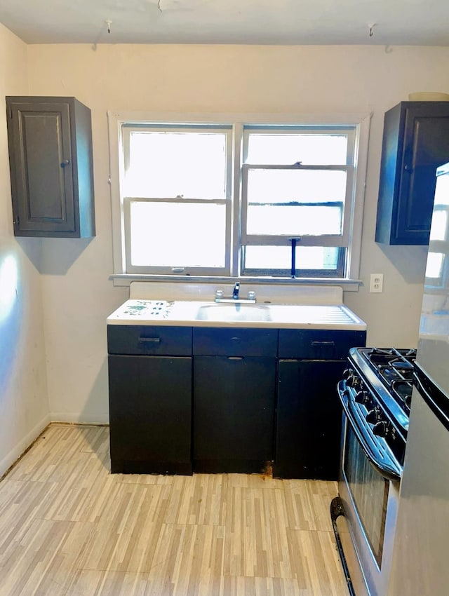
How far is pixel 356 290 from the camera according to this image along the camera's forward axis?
8.20 feet

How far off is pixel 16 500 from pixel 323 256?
2.20 metres

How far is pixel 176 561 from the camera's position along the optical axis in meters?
1.66

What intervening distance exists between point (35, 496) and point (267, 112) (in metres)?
2.46

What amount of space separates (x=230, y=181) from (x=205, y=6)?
35.0 inches

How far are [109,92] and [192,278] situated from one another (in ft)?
3.96

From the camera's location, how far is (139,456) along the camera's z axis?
2162 mm

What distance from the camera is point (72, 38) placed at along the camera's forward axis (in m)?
2.25

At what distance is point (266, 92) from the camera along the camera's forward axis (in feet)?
7.64

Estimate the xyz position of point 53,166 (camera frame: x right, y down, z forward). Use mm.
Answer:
(-941, -724, 2188)

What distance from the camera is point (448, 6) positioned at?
1837 mm

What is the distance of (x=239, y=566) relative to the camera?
1.64 m

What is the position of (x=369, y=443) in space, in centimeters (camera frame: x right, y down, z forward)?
(46, 46, 125)

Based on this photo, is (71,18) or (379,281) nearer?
(71,18)

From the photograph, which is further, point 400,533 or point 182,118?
point 182,118

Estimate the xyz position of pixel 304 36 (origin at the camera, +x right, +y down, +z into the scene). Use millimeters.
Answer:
(434, -1425, 2166)

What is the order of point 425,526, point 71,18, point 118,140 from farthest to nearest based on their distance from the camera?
point 118,140
point 71,18
point 425,526

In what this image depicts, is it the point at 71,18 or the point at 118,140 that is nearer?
the point at 71,18

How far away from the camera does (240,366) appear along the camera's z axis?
6.77 ft

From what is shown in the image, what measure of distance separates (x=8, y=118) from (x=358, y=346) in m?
2.20

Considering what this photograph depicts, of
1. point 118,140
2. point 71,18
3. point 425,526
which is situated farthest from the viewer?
point 118,140

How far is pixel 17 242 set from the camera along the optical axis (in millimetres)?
2291

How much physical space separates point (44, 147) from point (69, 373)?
143cm
